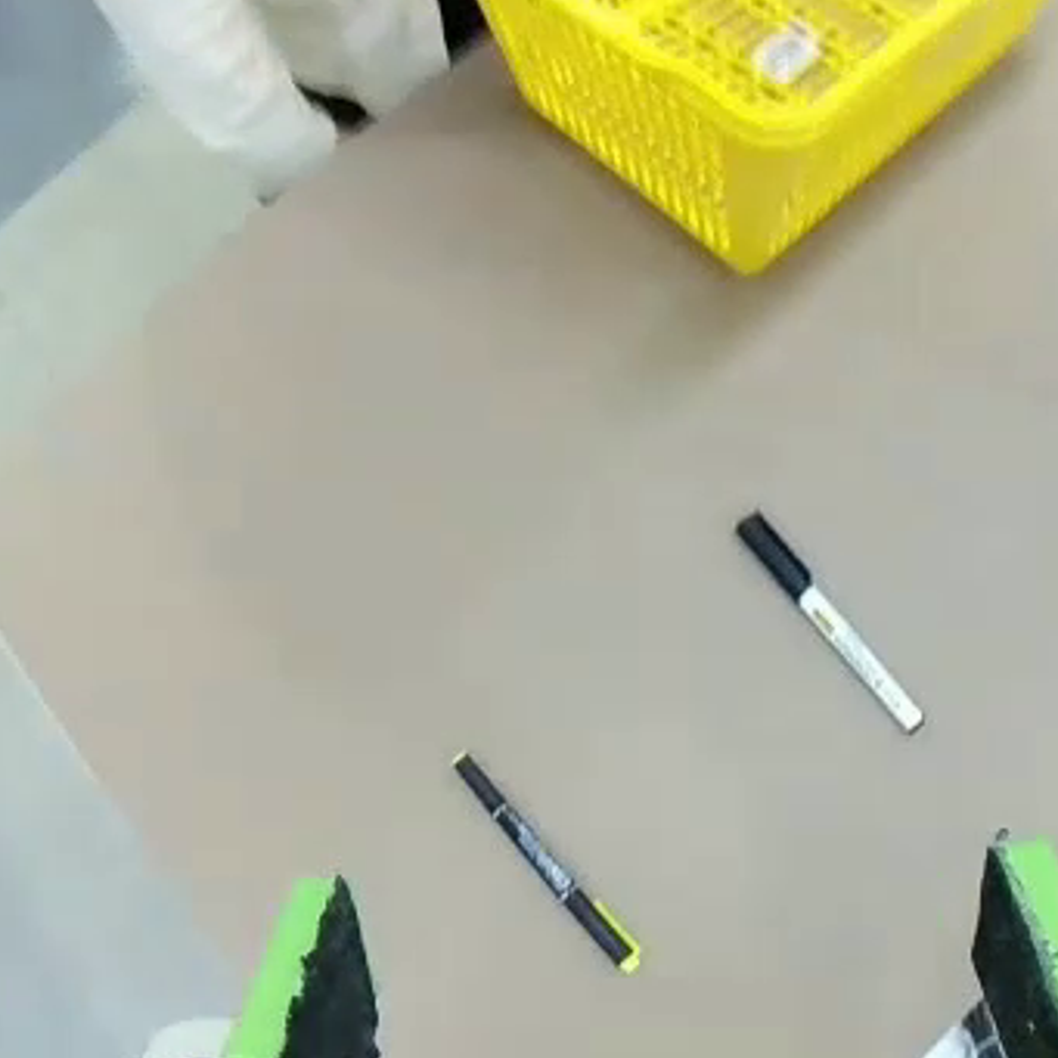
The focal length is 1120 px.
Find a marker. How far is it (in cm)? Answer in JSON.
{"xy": [752, 529], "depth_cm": 57.0}
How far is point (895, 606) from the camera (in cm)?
56.5
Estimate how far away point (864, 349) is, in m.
0.606
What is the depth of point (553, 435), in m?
0.595
